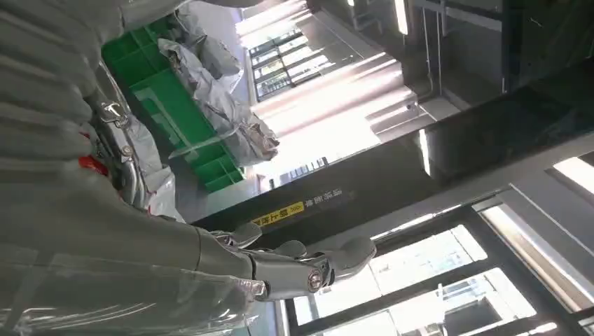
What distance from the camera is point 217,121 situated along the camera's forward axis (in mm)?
617

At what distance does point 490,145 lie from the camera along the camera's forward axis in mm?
462

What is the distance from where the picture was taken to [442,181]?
44.6 cm

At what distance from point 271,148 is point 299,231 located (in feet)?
0.833

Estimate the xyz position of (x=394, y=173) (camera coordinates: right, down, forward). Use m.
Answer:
(0.156, 0.006, 0.487)

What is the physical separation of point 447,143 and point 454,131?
0.106 feet

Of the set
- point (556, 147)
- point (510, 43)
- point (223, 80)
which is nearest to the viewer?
point (556, 147)

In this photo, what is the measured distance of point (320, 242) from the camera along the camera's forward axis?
44.2 cm

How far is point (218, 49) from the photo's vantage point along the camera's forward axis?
1.959 feet

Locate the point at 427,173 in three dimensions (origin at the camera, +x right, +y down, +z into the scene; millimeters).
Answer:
(201, 5, 466)

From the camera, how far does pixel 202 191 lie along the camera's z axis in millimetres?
695

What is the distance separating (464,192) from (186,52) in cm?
51.8

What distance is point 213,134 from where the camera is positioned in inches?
25.68

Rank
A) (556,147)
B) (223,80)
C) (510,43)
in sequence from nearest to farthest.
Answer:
(556,147) < (223,80) < (510,43)

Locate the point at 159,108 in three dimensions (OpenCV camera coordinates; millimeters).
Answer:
(-279, -124, 611)

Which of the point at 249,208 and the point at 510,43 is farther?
the point at 510,43

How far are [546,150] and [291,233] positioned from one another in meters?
0.385

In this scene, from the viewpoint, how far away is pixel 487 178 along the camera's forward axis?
0.434 m

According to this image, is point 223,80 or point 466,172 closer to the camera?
point 466,172

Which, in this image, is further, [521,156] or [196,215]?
[196,215]

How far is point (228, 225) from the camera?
20.78 inches

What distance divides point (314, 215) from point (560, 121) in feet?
1.297

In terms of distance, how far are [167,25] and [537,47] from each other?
3.914 feet
